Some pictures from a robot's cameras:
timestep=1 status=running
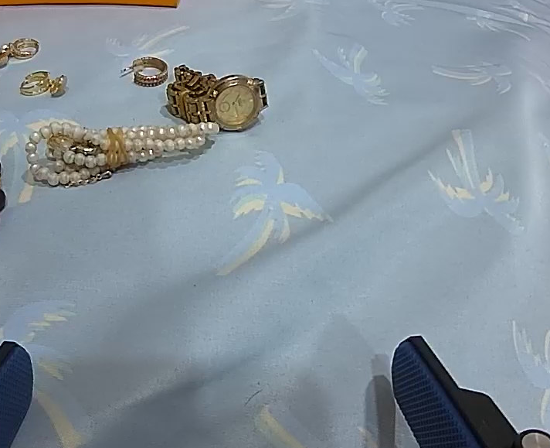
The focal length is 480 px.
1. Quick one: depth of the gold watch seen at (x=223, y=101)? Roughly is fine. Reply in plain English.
Seen from the camera, the gold watch seen at (x=223, y=101) lies at a depth of 18 centimetres.
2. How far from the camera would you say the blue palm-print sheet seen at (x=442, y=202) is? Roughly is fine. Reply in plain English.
The camera is separated from the blue palm-print sheet seen at (x=442, y=202) by 18 centimetres.
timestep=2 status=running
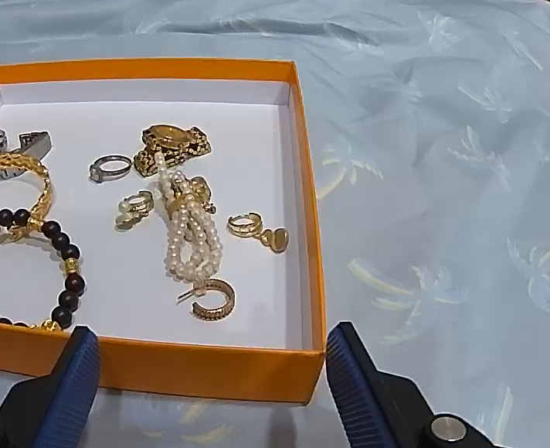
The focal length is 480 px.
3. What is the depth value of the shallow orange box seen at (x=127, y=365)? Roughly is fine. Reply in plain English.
The distance between the camera and the shallow orange box seen at (x=127, y=365) comes out to 14 centimetres.
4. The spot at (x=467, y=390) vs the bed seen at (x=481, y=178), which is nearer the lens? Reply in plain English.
From the camera's viewpoint, the closer of the spot at (x=467, y=390) and the bed seen at (x=481, y=178) is the spot at (x=467, y=390).
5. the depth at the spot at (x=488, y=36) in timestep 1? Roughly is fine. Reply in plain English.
Seen from the camera, the spot at (x=488, y=36) in timestep 1 lies at a depth of 30 centimetres.
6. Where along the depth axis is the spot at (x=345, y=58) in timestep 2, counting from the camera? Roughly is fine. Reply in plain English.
The spot at (x=345, y=58) in timestep 2 appears at a camera distance of 36 centimetres.
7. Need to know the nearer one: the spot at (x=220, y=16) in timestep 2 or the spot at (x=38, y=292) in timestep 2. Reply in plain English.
Checking the spot at (x=220, y=16) in timestep 2 against the spot at (x=38, y=292) in timestep 2, the one with less depth is the spot at (x=38, y=292) in timestep 2.
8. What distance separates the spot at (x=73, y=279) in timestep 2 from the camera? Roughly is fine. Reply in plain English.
The spot at (x=73, y=279) in timestep 2 is at a depth of 18 centimetres.
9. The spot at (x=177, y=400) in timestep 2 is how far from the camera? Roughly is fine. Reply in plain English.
From the lens, the spot at (x=177, y=400) in timestep 2 is about 15 centimetres away.
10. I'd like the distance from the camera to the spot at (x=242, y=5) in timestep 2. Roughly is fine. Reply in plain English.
The spot at (x=242, y=5) in timestep 2 lies at roughly 39 centimetres from the camera.
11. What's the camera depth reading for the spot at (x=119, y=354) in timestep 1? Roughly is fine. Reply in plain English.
The range from the camera to the spot at (x=119, y=354) in timestep 1 is 12 centimetres.
